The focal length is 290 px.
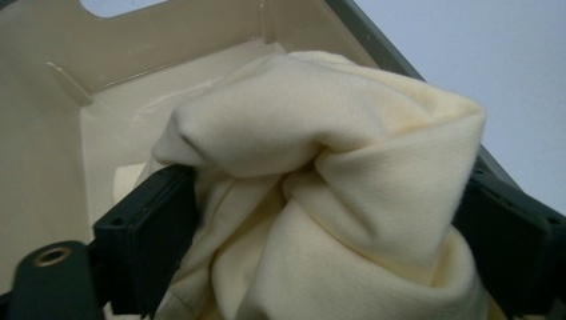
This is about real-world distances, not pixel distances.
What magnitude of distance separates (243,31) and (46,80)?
5.83 inches

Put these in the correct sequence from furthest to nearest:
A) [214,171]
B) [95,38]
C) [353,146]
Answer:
[95,38]
[214,171]
[353,146]

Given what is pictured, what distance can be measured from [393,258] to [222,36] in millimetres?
234

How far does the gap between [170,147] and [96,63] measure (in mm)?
188

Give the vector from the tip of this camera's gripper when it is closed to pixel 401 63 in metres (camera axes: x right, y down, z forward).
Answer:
(0.039, -0.047, 0.008)

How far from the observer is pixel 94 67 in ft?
0.72

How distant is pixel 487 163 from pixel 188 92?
21.0 cm

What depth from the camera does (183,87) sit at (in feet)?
0.78

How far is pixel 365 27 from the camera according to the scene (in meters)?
0.14

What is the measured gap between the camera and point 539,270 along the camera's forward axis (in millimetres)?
61

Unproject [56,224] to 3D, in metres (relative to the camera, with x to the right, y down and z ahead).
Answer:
(-0.123, 0.036, 0.156)

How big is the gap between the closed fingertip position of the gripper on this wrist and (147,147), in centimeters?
14.6

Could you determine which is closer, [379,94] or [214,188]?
[379,94]

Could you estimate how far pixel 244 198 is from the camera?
86 mm

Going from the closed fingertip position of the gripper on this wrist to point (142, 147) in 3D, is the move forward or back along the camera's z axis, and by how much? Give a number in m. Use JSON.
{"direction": "forward", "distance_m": 0.097}

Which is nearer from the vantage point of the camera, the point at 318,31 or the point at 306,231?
the point at 306,231

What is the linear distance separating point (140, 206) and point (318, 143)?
0.143ft

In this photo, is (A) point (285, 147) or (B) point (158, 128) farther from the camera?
(B) point (158, 128)

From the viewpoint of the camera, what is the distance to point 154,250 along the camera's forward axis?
6.8 centimetres

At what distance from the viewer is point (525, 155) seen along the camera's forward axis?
19.2 centimetres

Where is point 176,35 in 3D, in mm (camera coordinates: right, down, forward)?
(-84, -99, 229)

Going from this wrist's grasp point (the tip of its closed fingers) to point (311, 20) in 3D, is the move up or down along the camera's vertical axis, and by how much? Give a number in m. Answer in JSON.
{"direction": "up", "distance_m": 0.094}

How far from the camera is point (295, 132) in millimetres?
64

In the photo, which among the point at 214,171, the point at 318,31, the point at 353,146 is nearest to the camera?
the point at 353,146

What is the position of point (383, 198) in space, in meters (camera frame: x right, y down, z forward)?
(0.021, 0.008, 0.060)

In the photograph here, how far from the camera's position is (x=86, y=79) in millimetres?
222

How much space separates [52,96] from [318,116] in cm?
21.7
